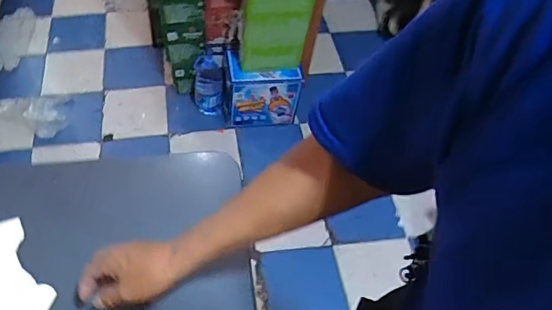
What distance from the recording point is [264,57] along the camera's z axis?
1.538m

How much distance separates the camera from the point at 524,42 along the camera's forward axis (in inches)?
9.26

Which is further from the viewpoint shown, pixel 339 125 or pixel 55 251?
pixel 55 251

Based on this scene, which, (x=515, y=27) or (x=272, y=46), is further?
(x=272, y=46)

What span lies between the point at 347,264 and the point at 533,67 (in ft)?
3.990

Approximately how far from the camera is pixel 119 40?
2.075 m

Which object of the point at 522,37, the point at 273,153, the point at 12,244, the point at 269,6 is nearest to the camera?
the point at 522,37

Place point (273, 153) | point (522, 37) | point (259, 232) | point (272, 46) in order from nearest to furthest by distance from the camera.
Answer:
point (522, 37) → point (259, 232) → point (272, 46) → point (273, 153)

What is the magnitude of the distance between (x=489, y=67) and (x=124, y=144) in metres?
1.513

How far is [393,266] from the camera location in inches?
55.50

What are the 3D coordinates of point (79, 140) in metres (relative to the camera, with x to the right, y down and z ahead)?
(-0.705, -0.052, 1.595)

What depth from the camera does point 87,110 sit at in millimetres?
1678

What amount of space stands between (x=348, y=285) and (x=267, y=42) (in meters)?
0.780

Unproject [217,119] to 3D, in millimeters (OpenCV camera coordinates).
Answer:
(-226, -135, 1753)

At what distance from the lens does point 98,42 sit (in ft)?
6.724

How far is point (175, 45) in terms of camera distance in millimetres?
1621

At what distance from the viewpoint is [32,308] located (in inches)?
23.29

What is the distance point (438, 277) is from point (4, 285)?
1.865 feet

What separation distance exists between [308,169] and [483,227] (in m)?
0.203

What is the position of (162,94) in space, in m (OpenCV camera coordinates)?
(-0.450, -0.240, 1.794)

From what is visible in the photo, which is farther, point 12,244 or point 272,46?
point 272,46

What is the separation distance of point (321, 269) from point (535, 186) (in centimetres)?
117.6

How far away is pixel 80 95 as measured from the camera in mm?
1723
